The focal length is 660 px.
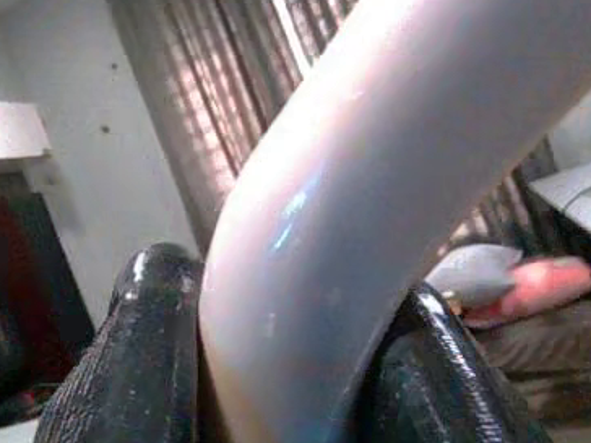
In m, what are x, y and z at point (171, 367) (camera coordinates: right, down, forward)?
(-0.012, 0.014, 0.063)

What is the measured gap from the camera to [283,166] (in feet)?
0.221

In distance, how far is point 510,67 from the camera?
0.065m

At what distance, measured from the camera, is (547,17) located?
64 mm

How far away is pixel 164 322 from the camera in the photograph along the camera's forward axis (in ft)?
0.226

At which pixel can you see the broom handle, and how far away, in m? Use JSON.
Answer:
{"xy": [395, 174], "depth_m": 0.065}

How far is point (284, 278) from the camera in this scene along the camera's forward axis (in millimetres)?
66

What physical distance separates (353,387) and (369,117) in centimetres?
2.7

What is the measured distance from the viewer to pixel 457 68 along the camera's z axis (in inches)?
2.52

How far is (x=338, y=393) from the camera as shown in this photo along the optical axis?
67mm

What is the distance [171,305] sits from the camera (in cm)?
7.2

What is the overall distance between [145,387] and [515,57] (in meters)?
0.046

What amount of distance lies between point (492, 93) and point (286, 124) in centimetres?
2.0

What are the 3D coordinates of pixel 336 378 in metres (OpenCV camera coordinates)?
(0.004, 0.016, 0.067)
